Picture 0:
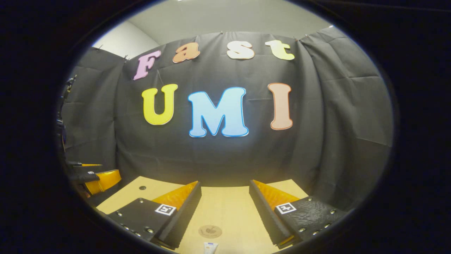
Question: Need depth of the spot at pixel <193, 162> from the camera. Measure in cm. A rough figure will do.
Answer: Around 70 cm.

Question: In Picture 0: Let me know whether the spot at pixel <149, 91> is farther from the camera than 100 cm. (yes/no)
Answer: No.

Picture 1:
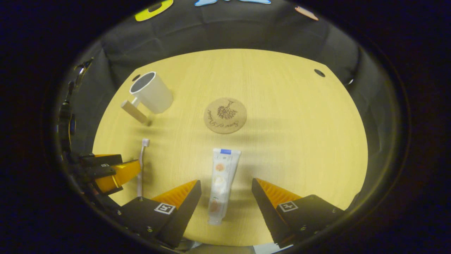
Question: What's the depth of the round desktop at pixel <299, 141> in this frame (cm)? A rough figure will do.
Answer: It's about 20 cm away.

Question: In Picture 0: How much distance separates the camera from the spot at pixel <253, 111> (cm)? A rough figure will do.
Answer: 66 cm.

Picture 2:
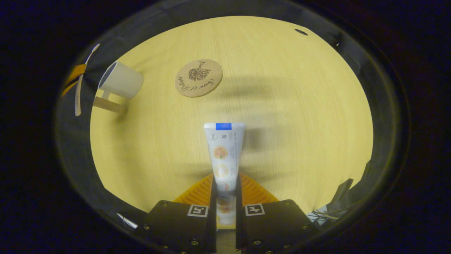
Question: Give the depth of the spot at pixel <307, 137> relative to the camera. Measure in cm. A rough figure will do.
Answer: Approximately 15 cm.

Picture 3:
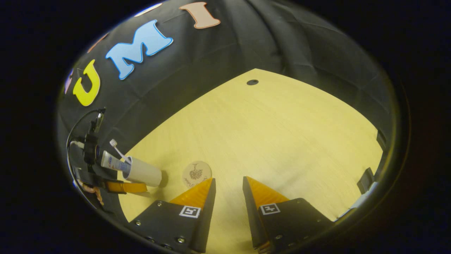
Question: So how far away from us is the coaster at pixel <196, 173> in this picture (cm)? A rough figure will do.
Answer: Looks like 28 cm.

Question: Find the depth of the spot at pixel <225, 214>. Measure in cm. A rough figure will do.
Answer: Approximately 19 cm.

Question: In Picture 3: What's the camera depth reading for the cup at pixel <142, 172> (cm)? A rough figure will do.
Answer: About 21 cm from the camera.

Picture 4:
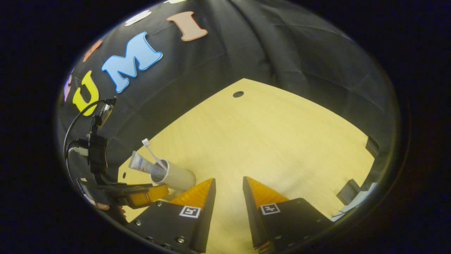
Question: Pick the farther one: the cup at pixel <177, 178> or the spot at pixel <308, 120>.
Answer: The spot at pixel <308, 120> is further.

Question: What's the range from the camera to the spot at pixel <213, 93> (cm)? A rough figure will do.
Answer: It's about 62 cm away.

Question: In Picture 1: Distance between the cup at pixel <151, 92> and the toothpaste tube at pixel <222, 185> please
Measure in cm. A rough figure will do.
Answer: That's roughly 25 cm.

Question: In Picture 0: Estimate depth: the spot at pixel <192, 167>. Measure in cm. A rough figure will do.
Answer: 70 cm.

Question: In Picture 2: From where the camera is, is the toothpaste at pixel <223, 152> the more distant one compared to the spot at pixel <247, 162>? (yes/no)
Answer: No.

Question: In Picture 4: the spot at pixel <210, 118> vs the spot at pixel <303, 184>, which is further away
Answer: Looks like the spot at pixel <210, 118>.

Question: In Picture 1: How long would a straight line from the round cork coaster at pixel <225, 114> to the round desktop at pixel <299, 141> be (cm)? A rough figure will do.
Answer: Approximately 17 cm.

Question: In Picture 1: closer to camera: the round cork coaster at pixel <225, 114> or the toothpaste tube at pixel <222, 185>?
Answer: Going with the toothpaste tube.

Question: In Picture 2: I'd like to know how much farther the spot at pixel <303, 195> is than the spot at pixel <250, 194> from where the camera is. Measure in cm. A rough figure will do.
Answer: Close to 5 cm.

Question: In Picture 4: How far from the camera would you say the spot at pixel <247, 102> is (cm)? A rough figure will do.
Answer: I'd estimate 49 cm.

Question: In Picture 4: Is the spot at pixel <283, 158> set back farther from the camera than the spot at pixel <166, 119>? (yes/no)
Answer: No.

